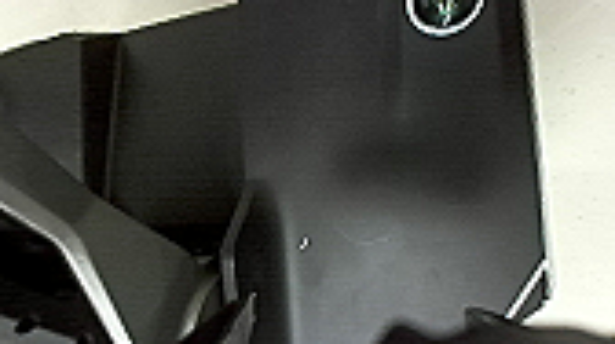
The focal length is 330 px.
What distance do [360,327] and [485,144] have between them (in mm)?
171

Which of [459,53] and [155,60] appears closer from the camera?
[459,53]

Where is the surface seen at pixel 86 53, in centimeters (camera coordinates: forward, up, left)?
(36.5, 13.2, 24.4)

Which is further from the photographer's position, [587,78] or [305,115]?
[587,78]

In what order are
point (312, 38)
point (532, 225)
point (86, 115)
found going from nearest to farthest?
point (532, 225), point (312, 38), point (86, 115)

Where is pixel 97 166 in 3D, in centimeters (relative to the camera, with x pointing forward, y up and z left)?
(36.6, 0.6, 23.2)

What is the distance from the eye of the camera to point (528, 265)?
0.774 feet

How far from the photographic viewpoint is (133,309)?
20.9cm

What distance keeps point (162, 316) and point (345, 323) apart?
138mm

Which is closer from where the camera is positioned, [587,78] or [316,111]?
[316,111]

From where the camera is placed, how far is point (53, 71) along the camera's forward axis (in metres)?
0.369

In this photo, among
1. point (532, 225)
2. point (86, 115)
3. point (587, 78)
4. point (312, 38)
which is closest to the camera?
point (532, 225)

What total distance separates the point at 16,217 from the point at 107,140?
0.777 feet

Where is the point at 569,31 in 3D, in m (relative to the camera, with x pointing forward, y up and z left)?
(0.452, 0.193, -0.360)

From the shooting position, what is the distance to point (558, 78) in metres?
0.461

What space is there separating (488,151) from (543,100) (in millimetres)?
314

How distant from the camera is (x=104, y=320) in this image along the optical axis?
19.6 centimetres

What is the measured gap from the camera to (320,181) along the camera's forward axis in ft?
0.893

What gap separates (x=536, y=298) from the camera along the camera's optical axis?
0.790 feet

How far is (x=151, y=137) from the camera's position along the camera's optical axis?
36.9 centimetres

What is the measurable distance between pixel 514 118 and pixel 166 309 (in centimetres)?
27.6

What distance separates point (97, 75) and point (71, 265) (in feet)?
0.911

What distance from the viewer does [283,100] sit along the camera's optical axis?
0.282 m
